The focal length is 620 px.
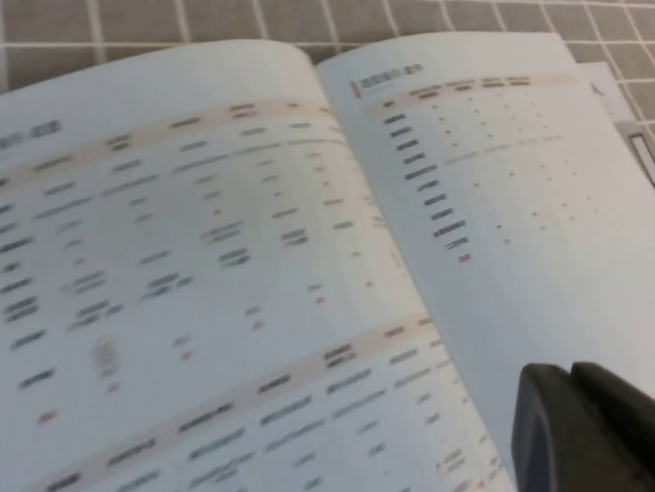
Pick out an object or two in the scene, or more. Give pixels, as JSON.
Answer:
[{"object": "page", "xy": [512, 205]}]

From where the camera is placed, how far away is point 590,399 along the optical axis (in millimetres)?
95

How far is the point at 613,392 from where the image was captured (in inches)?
3.82

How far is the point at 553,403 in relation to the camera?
9.5 centimetres
